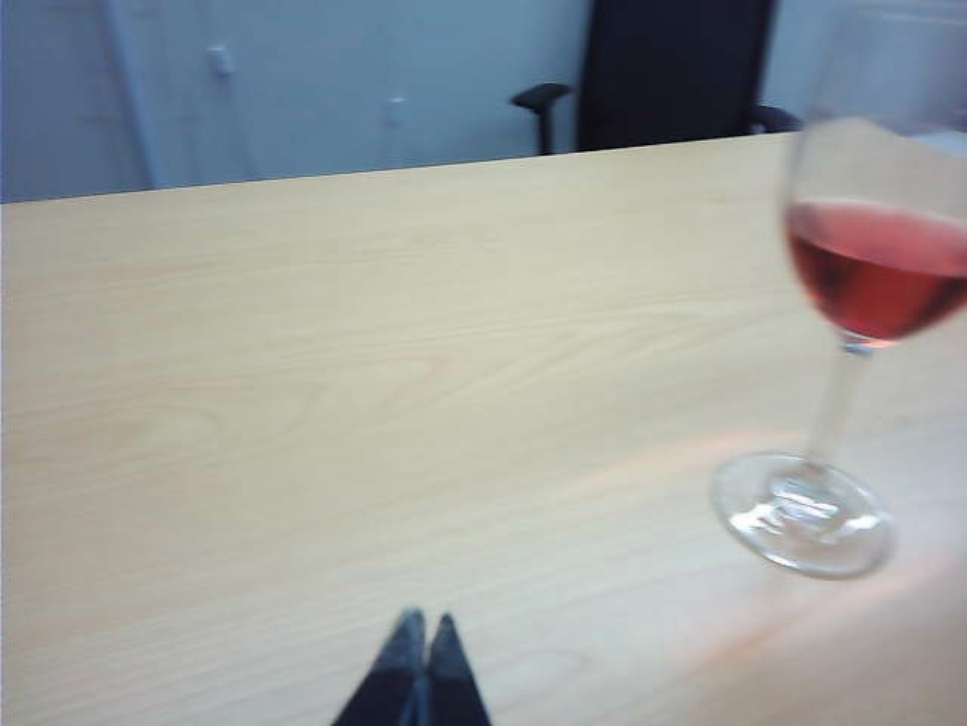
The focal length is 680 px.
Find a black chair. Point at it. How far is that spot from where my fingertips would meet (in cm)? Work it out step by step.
Where the fingertips would meet: pixel (429, 640), depth: about 9.5 cm
Black chair: pixel (673, 68), depth: about 177.5 cm
Forward = object depth - fingertip depth = 177.5 - 9.5 = 168.0 cm
Right of the fingertips: about 46.4 cm
Down from the fingertips: about -80.0 cm
Straight-line distance = sqrt(forward^2 + right^2 + down^2) = sqrt(168.0^2 + 46.4^2 + (-80.0)^2) = 191.8 cm
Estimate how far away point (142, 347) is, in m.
0.414
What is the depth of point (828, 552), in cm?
29.2
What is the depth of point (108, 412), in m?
0.361
